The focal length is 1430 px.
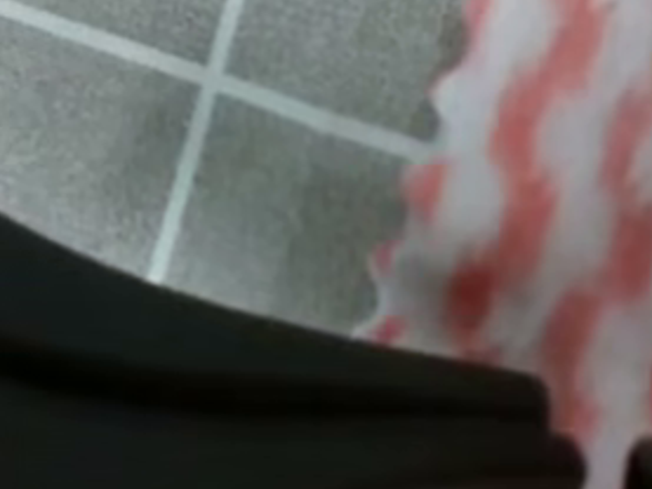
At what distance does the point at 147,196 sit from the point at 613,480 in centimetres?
7.6

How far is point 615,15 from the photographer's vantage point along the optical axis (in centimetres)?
16.7

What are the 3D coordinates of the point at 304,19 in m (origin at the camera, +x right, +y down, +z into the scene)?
(-0.003, -0.029, 0.186)

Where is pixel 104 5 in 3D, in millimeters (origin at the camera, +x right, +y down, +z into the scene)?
(-32, -34, 203)

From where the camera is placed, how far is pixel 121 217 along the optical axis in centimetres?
20.2

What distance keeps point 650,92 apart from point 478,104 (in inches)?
0.80

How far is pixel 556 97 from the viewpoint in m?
0.170

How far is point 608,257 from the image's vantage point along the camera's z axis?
0.549 feet

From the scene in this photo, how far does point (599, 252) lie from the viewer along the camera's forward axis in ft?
0.551

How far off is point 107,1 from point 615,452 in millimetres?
94

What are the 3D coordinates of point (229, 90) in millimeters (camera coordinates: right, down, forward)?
(-13, -21, 193)

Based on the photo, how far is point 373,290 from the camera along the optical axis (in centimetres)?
18.3

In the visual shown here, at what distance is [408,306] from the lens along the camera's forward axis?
180 millimetres

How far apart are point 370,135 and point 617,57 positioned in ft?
0.105

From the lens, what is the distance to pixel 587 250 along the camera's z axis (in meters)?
0.169

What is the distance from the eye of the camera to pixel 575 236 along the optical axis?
0.169 m
